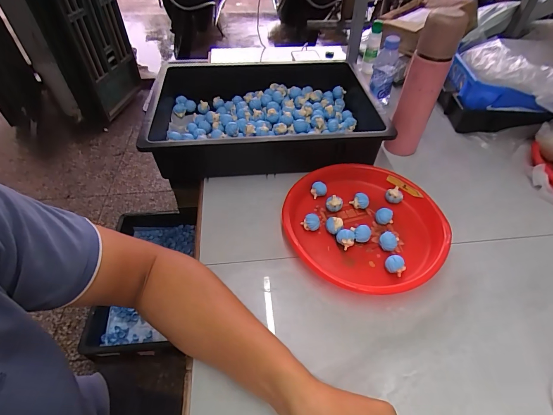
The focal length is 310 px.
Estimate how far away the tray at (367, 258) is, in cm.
50.9
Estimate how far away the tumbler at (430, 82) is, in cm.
56.5
